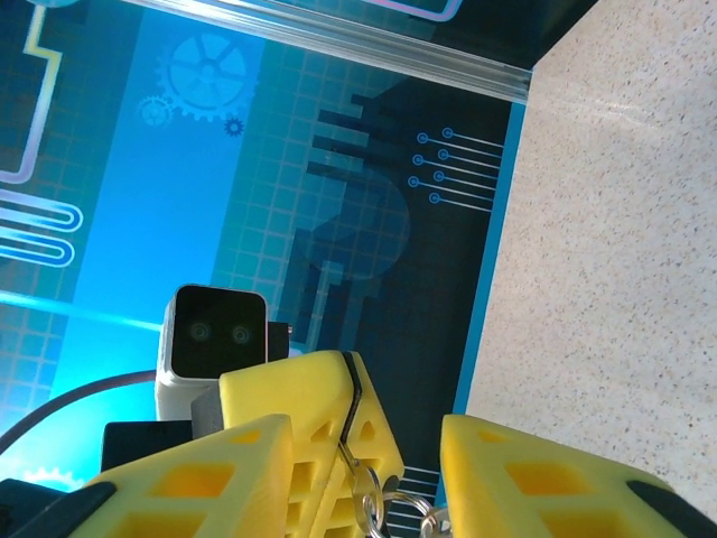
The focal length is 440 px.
Could you estimate how much farther point [669, 258] is from the camera than the key seen at [362, 484]?
[A] 7.7 inches [B] 4.1 inches
A
Could you estimate how much farther point [201, 95] is from the camera than point [686, 453]?
[A] 38.2 inches [B] 16.3 inches [C] 24.9 inches
B
Could you estimate how much farther point [608, 427] is from the camera than point [681, 340]?
[A] 1.9 inches [B] 7.2 inches [C] 4.6 inches [D] 2.9 inches
A
Could you estimate how much farther point [351, 316] is from the camera than point [512, 456]?
[A] 34.2 inches [B] 17.4 inches [C] 24.4 inches
C
dist point [608, 427] to the key seen at [362, 484]?
[A] 11.7 inches [B] 7.4 inches [C] 18.6 inches [D] 29.6 inches
A
how far apart point [512, 456] and point [686, 453]
[A] 5.9 inches [B] 19.9 inches [C] 10.9 inches
C
Find the distance between point [201, 95] and point [669, 258].
[A] 70.3 inches [B] 25.8 inches [C] 42.6 inches [D] 116.1 inches
B
